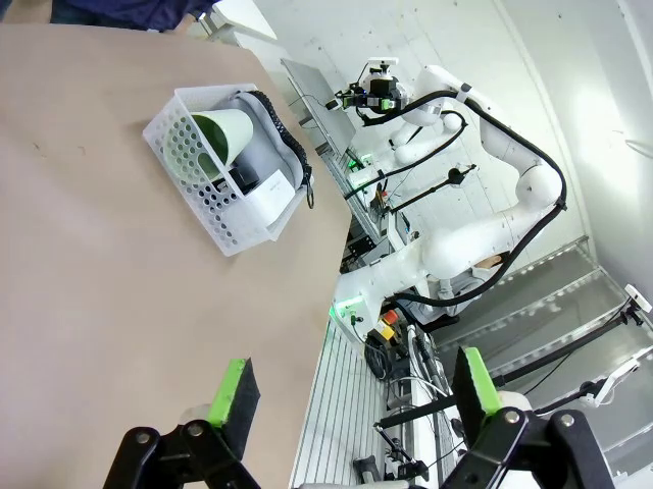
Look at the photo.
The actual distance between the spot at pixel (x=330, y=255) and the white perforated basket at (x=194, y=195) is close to 42.0 centimeters.
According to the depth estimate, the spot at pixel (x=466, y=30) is 282.3 centimeters from the camera.
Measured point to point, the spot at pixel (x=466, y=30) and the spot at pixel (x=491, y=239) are 296.8 centimeters apart.
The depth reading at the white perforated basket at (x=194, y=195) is 42.5 centimeters.
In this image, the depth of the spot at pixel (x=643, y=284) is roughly 257.0 centimeters.
